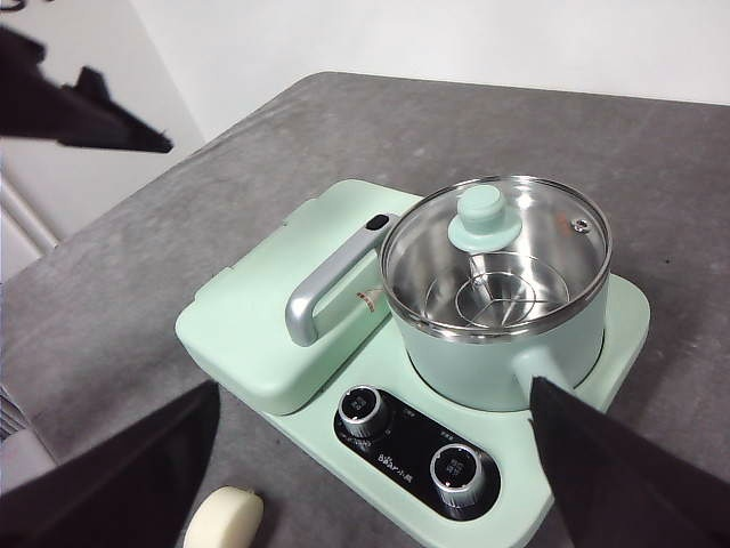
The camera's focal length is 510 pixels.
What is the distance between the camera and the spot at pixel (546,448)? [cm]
11.0 cm or so.
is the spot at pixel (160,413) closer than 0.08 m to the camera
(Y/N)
N
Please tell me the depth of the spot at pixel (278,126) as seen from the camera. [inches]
37.1 in or so.
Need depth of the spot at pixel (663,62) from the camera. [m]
It's 0.656 m away.
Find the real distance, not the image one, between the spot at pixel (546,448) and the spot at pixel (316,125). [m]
About 0.859 m.
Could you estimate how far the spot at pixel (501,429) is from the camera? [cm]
Somewhere near 35.3 cm.
